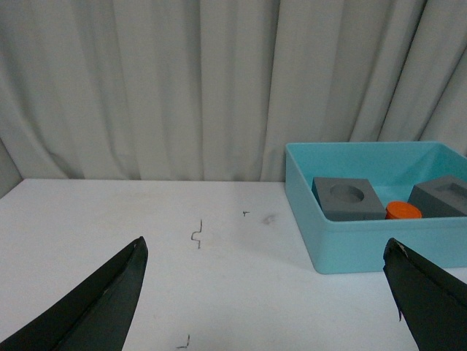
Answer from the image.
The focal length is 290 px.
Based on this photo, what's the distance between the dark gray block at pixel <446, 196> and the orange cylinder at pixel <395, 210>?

9.9 cm.

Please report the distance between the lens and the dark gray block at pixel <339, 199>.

41.8 cm.

